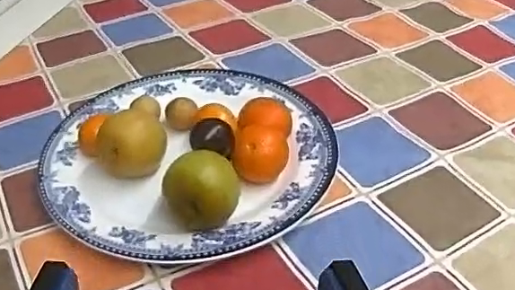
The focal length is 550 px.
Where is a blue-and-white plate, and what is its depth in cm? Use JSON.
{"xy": [122, 217], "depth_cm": 36.3}
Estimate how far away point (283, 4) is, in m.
0.64
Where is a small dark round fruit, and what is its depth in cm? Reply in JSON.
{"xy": [212, 132], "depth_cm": 36.6}
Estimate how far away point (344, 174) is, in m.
0.39
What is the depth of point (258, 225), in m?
0.34
